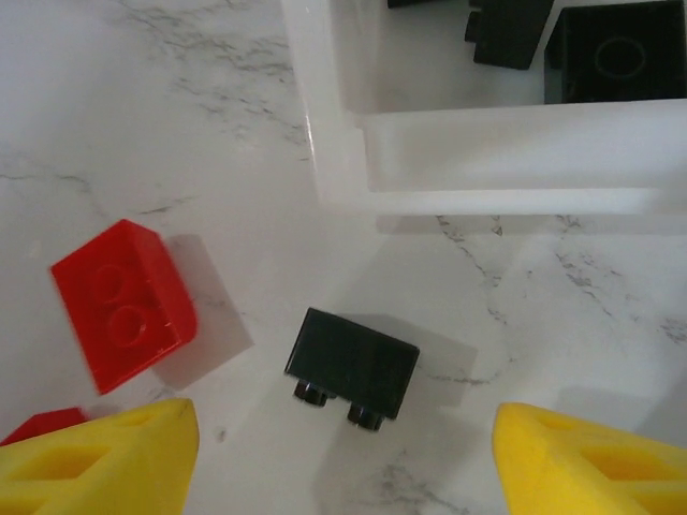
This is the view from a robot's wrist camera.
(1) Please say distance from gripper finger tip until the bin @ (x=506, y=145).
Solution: I'd put it at 7.5 cm.
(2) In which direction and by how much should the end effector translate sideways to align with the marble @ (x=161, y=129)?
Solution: Around 7.6 cm left.
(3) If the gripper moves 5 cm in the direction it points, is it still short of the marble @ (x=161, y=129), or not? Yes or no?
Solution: Yes.
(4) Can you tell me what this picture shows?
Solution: A gripper with yellow fingers is above a pale marbled surface with red and black toy bricks on it, next to a white container holding more black bricks.
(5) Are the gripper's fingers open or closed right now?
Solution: Open, with a wide gap
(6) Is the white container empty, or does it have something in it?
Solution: It has some black blocks in it.
